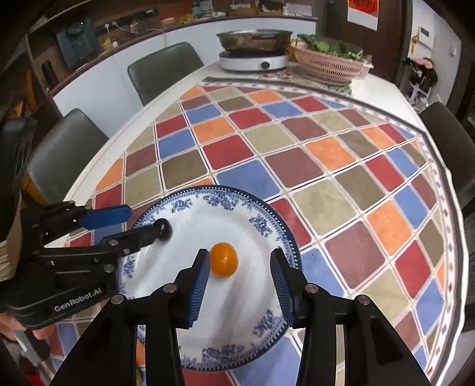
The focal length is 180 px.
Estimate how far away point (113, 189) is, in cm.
27.6
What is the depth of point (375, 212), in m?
0.20
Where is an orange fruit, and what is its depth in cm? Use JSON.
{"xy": [224, 259], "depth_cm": 17.4}
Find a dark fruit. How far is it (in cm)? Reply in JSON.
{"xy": [165, 228], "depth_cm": 20.2}
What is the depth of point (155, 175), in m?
0.28
